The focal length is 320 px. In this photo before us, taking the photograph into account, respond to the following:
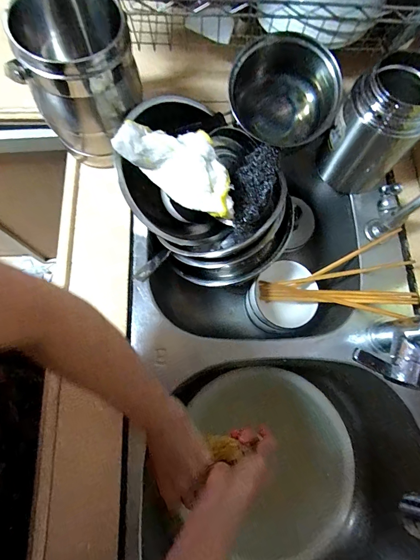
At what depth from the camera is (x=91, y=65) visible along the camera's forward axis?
1.147 ft

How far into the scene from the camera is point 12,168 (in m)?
0.64

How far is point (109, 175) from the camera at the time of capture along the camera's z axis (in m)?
0.57

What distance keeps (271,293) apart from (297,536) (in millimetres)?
367

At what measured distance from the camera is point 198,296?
0.65 metres

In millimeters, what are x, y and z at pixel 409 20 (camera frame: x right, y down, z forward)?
(277, -361, 440)

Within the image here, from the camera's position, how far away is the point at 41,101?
0.40m

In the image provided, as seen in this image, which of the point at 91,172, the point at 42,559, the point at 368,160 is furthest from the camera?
the point at 91,172

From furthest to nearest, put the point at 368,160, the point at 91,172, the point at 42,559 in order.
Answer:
the point at 91,172 > the point at 368,160 > the point at 42,559

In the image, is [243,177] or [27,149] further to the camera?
[27,149]

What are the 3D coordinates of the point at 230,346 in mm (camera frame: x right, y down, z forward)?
(29, 95, 452)

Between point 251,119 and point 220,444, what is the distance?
521mm

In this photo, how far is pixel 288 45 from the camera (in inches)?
18.18

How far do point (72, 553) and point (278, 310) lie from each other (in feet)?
1.42

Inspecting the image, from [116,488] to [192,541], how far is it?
0.453 ft

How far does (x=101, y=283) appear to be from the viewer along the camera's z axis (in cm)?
71.5

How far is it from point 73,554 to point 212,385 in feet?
0.90

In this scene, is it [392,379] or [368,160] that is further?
[368,160]

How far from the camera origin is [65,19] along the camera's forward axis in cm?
42.7

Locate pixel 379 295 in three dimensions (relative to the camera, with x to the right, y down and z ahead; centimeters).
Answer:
(24.5, 2.3, 45.7)

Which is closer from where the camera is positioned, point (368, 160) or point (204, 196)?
point (204, 196)

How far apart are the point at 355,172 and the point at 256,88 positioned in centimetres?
21.2

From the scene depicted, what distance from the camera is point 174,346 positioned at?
45.1 cm
